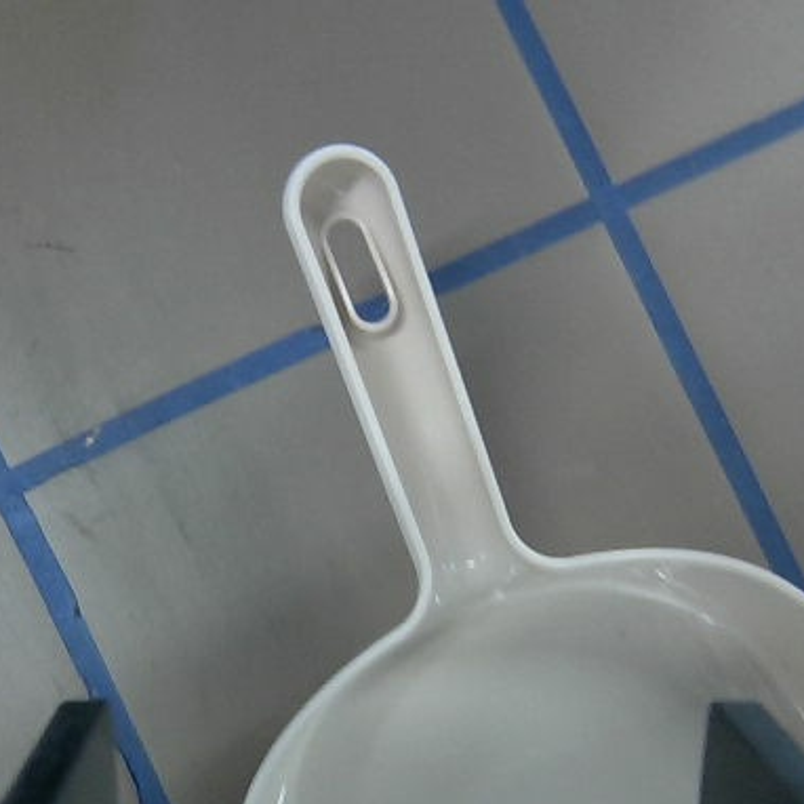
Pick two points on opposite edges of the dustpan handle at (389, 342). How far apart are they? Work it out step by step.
Physical size ≈ 16.7 cm
Endpoints: (322, 151), (477, 592)
Size in the image = √((477 − 322)² + (592 − 151)²) = 467 px
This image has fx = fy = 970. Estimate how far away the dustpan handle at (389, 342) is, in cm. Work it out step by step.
Distance = focal length × physical size / size in the image = 970 × 16.7 / 467 = 34.7 cm
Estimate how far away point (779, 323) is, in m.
0.359
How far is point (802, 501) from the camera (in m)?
0.355
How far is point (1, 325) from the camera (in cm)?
34.0
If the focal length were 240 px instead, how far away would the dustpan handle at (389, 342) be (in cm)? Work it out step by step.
Distance = focal length × physical size / size in the image = 240 × 16.7 / 467 = 8.6 cm
